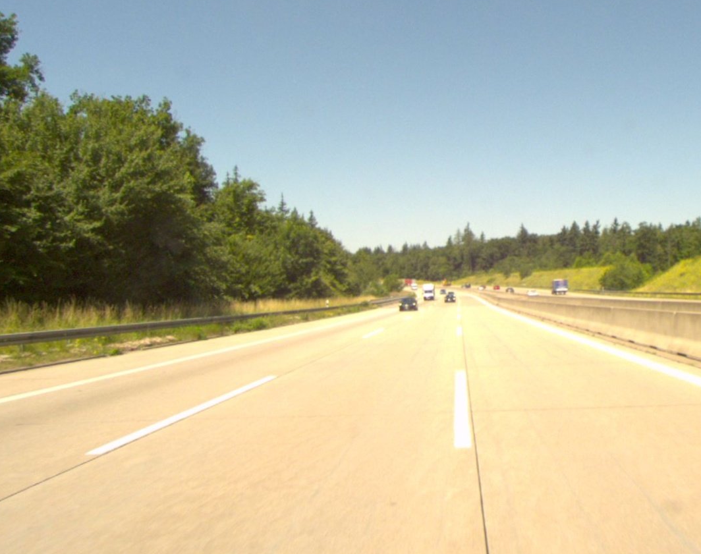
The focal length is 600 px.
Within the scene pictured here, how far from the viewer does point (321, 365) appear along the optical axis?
15.3 metres

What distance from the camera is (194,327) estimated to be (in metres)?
26.9

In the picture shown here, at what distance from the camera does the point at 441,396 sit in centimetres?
974

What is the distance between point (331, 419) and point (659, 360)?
27.5 feet

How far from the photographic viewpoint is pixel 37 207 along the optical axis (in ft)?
77.8

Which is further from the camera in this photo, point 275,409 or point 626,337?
point 626,337

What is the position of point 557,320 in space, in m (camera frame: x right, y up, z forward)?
(11.03, -2.30, 29.84)

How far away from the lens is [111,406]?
1081cm

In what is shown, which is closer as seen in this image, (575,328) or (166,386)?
(166,386)

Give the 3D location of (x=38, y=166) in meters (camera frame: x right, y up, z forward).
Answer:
(-11.15, 4.05, 25.61)

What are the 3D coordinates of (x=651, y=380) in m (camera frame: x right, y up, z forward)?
(5.49, -1.87, 9.92)

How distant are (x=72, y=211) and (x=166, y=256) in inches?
265

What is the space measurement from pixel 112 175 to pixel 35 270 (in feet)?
15.8

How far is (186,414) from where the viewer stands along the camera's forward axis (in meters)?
9.59

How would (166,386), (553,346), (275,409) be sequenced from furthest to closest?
(553,346), (166,386), (275,409)

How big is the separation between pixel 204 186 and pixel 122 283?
53526 mm

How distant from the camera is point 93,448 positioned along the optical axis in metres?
7.66

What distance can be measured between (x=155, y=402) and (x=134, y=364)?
7313mm

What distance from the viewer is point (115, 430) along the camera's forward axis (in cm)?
868

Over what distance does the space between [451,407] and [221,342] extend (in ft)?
58.8

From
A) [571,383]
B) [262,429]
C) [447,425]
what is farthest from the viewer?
[571,383]

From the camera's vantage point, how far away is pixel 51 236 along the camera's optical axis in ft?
80.7
